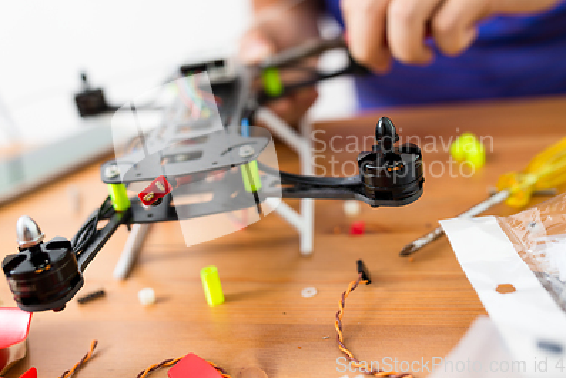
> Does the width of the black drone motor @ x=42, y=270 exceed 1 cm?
Yes.
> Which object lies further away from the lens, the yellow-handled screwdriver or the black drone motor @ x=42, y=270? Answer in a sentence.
Comparing the black drone motor @ x=42, y=270 and the yellow-handled screwdriver, the more distant object is the yellow-handled screwdriver.
